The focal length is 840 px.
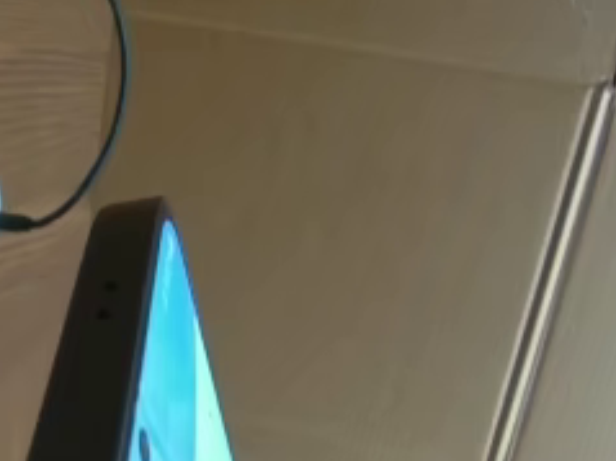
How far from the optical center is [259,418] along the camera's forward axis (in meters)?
0.836

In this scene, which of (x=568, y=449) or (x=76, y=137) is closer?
(x=76, y=137)

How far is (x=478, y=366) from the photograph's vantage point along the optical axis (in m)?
0.812

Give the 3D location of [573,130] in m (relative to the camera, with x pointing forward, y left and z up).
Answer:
(0.773, -0.222, 0.084)

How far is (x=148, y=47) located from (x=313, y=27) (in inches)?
6.06

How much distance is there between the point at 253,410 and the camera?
83.5cm

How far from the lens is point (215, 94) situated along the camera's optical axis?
31.15 inches

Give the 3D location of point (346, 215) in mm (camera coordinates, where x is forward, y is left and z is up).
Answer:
(798, -32, 14)

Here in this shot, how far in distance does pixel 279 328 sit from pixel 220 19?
296 mm

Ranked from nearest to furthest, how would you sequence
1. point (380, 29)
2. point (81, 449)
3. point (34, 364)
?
point (81, 449) < point (34, 364) < point (380, 29)

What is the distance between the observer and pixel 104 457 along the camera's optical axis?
0.068 metres

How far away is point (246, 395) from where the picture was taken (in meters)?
0.834

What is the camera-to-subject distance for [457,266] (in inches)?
31.45

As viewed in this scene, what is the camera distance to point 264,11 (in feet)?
2.548

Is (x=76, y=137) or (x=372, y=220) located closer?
(x=76, y=137)

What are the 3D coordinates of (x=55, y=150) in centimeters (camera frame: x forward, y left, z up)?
(68.5, 21.2, 6.8)

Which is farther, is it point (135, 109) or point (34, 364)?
point (135, 109)

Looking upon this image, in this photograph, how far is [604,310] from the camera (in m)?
0.795

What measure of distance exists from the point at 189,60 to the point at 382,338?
319 millimetres

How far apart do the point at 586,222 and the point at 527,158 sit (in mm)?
77

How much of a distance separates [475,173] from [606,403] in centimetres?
24.3

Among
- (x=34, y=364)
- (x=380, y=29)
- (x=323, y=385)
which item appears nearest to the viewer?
(x=34, y=364)

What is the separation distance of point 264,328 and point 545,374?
0.857ft
